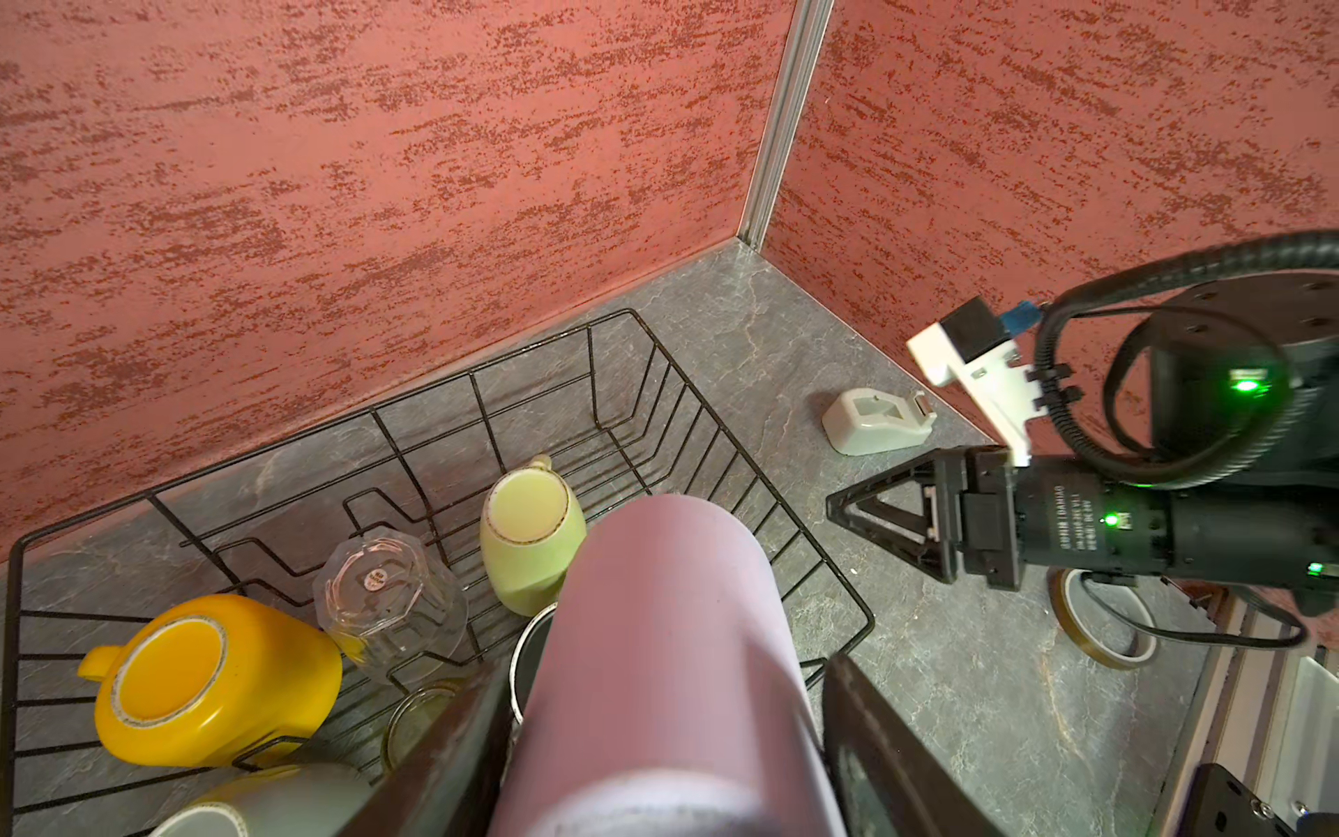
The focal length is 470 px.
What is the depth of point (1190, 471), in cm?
20.1
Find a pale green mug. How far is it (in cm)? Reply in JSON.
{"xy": [532, 539], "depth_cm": 30.9}
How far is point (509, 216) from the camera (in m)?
0.498
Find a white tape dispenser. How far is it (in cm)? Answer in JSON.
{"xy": [872, 420], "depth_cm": 51.8}
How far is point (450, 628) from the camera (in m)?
0.348
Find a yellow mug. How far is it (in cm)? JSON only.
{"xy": [210, 681], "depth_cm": 24.9}
